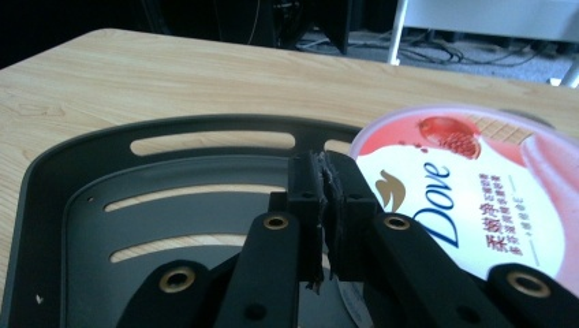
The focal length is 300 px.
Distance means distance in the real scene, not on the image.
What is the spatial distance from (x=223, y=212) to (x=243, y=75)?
0.616 feet

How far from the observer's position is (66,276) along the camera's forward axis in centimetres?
15.2

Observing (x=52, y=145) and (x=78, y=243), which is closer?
(x=78, y=243)

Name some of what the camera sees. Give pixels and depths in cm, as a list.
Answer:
- Dove lid [471, 185]: 10.4 cm

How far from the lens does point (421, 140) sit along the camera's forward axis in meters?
0.124

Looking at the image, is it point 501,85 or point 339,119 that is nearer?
point 339,119

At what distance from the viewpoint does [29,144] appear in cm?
24.9

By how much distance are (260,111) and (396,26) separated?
135.3 cm

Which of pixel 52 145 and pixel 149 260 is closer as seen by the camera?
pixel 149 260

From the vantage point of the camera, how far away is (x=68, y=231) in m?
0.174

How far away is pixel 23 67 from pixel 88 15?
83.5 cm

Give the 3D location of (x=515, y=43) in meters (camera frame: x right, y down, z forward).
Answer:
(1.261, -0.673, 1.632)

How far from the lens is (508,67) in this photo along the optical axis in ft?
4.992

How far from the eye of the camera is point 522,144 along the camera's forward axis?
0.119 metres

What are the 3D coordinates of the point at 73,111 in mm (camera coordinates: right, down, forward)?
(-208, -51, 284)

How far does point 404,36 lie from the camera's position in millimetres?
1776

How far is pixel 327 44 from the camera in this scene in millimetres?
1712

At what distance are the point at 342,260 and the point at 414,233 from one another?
2.1 cm
